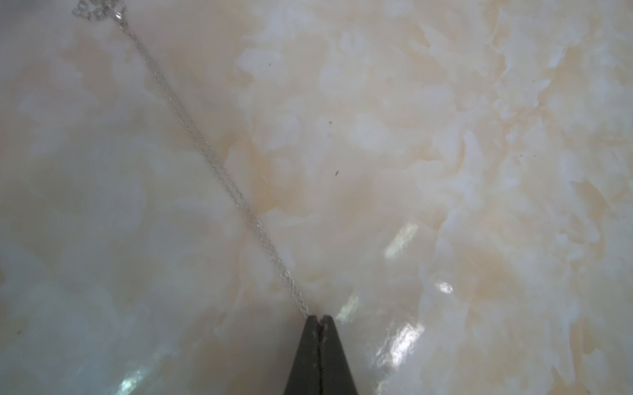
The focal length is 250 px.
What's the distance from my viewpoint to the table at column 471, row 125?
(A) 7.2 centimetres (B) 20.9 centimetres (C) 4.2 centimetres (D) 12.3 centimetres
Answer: D
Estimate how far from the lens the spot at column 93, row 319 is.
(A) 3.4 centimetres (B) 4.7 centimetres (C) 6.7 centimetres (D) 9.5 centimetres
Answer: D
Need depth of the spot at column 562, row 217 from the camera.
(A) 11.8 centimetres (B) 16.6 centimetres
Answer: A
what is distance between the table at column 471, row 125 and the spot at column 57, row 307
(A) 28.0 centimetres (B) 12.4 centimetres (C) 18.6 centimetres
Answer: C
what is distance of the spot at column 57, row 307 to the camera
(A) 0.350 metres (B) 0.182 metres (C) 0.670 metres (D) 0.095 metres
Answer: D
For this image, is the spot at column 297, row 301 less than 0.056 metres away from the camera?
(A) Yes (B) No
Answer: B
